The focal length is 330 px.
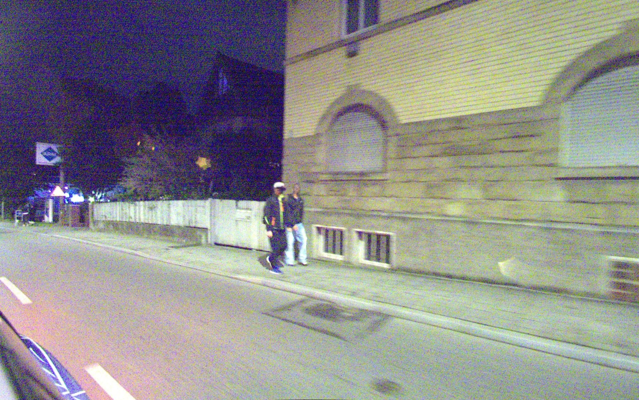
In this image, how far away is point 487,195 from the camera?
18.4ft

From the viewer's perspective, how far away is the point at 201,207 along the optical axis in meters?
11.5

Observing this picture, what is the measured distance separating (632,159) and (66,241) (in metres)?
18.8

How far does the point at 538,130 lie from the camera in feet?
16.7

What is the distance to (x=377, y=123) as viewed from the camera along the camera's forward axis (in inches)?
286

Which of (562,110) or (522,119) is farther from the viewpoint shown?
(522,119)

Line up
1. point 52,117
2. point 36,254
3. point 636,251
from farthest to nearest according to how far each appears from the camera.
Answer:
point 52,117 > point 36,254 > point 636,251

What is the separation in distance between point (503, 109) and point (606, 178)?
1.72 meters

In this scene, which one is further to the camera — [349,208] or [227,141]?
[227,141]

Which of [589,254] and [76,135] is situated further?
[76,135]

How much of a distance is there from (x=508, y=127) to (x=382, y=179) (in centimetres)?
244

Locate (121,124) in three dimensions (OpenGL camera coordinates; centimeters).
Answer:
(-1555, 583, -2678)

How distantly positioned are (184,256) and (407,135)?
6.85m

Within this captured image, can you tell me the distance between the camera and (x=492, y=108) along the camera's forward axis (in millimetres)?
5594

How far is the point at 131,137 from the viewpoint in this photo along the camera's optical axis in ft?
89.1

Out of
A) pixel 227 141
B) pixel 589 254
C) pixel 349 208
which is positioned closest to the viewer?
pixel 589 254

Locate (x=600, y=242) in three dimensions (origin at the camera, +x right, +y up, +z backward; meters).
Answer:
(3.96, -0.59, -4.60)

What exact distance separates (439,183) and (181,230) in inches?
376

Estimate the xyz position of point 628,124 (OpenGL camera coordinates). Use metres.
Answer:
(4.38, 1.01, -4.63)

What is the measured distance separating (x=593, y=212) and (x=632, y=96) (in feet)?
5.41

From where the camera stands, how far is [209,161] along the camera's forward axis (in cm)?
1624

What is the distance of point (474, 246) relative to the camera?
5.67 meters

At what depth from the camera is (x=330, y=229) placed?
7.84 metres
